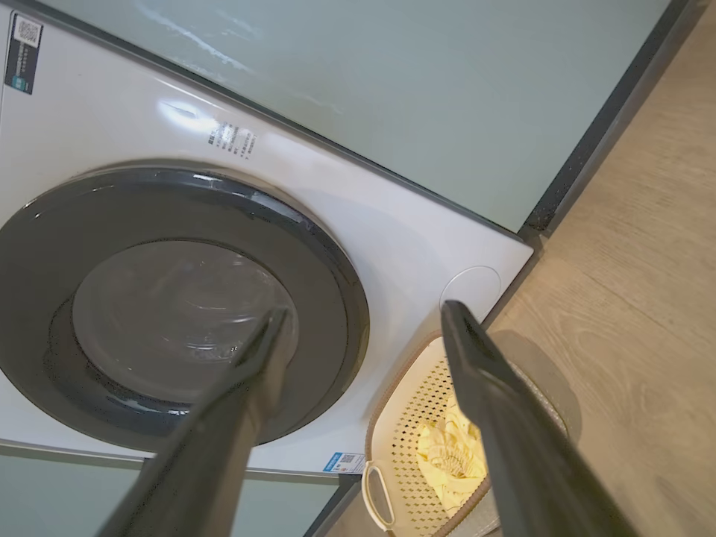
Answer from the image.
Is the spot at pixel <663, 408> or is the spot at pixel <96, 389> the farther one from the camera?
The spot at pixel <96, 389> is deeper.
How far is the spot at pixel <112, 381> from me, looking through this camera (millimetres)?
Approximately 532 mm.
Please tell me the depth of the spot at pixel <470, 63> as seen from the camera. Measure in millimetres.
418 mm, roughly.
How far does the spot at pixel <261, 142> lie from the point of view of this shot (millimetres)?
Its depth is about 409 mm.
Compared with the spot at pixel <600, 92>, is the spot at pixel <309, 46> farther from the camera? Write 1 for yes and 0 for no.
0
What is the distance between the spot at pixel <261, 142> and the spot at pixel <470, 63>, measured point to point (millimetres)?
Approximately 258 mm.
Any idea how far the spot at pixel <96, 389> is from the spot at pixel <663, 408> (millimetres)?
Approximately 724 mm.
